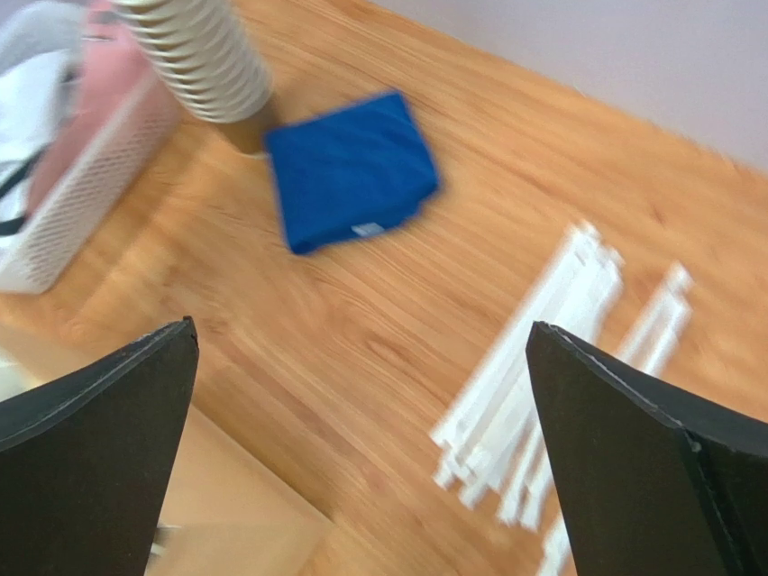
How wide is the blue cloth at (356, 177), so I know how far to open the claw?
6.5 inches
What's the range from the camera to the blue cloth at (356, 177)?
23.9 inches
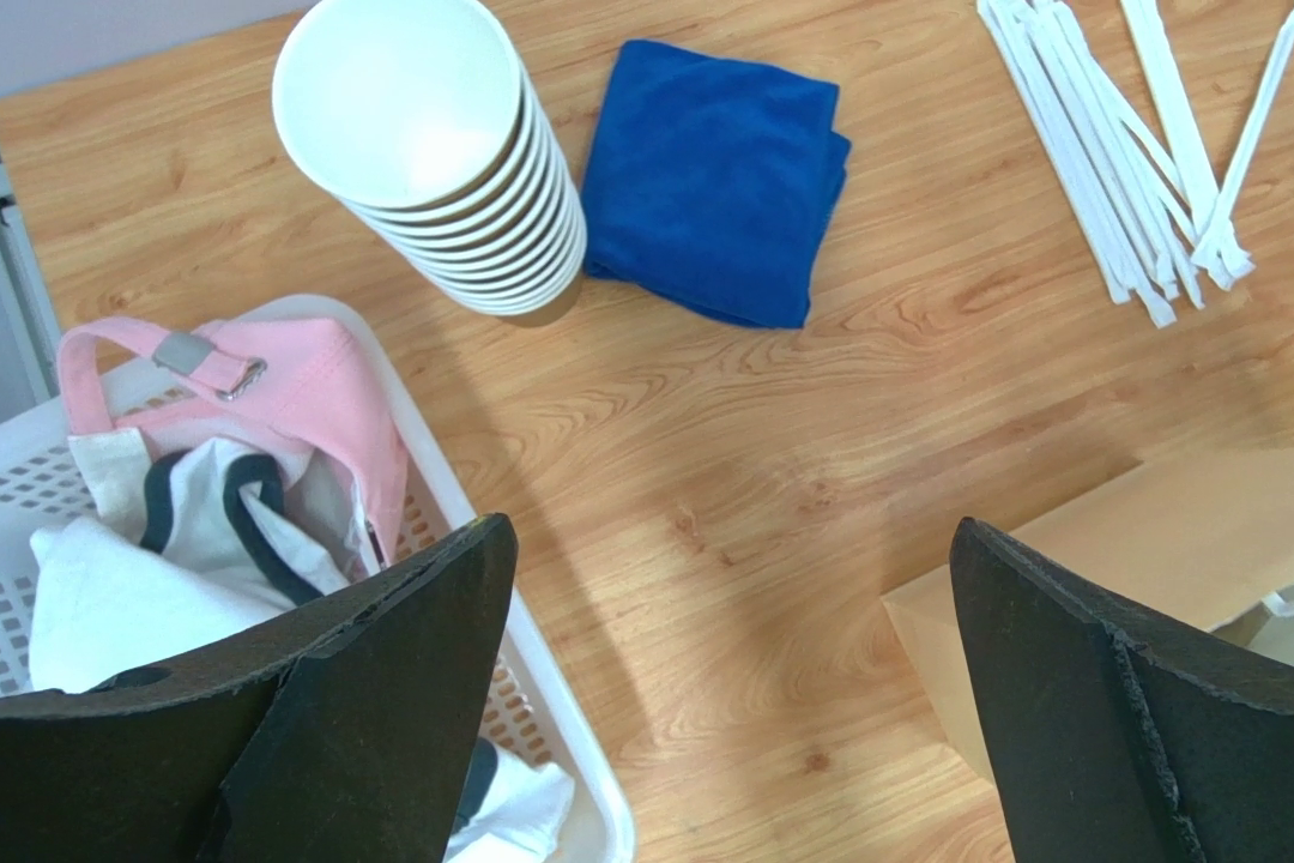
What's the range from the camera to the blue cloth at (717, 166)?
19.7 inches
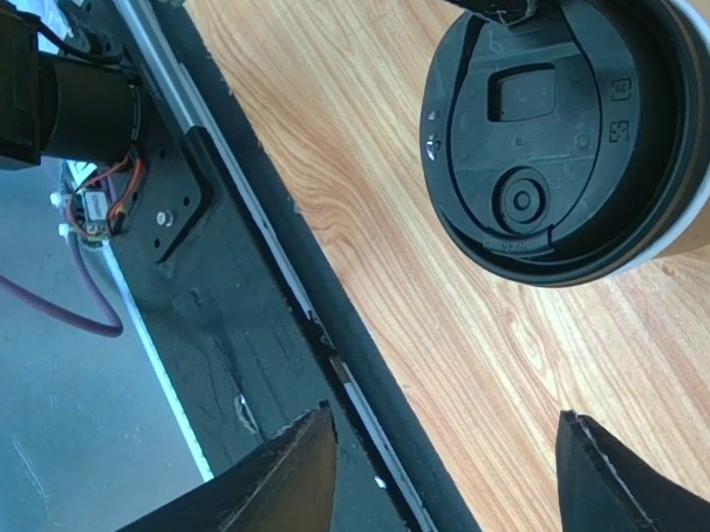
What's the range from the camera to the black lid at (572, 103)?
8.0 inches
